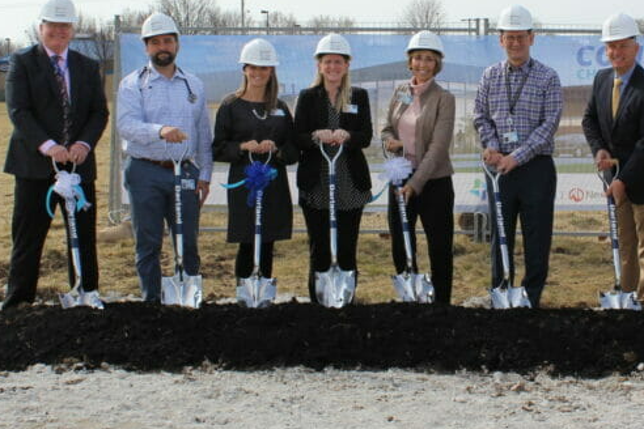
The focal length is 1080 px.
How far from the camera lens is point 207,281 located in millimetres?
8828

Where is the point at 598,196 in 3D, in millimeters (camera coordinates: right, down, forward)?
(2421, -148, 9315)

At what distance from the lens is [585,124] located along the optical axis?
6.88 meters

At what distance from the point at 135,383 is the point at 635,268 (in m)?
3.23

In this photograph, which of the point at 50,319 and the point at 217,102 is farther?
the point at 217,102

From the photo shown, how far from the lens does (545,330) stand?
5801mm

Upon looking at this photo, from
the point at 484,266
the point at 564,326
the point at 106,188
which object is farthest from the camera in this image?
the point at 106,188

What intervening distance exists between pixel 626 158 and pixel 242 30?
4.22m

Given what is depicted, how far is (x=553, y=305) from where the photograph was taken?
762 cm

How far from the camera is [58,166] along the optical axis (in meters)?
6.94

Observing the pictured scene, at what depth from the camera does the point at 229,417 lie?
5092mm

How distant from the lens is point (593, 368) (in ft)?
18.2

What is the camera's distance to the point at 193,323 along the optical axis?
616cm

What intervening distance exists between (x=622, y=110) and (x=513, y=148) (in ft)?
2.36

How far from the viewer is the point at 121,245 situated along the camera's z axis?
10546 millimetres

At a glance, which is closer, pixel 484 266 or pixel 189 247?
pixel 189 247

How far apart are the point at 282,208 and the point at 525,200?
1.60m

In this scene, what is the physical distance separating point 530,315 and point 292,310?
136 cm

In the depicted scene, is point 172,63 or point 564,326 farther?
point 172,63

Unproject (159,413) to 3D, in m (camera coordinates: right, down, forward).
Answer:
(-0.74, 0.91, 5.16)

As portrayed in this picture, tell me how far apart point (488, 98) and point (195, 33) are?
3891mm

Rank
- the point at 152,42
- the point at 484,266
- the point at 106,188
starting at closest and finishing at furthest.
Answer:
the point at 152,42
the point at 484,266
the point at 106,188

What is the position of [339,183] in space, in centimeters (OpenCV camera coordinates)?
(12, -20, 703)
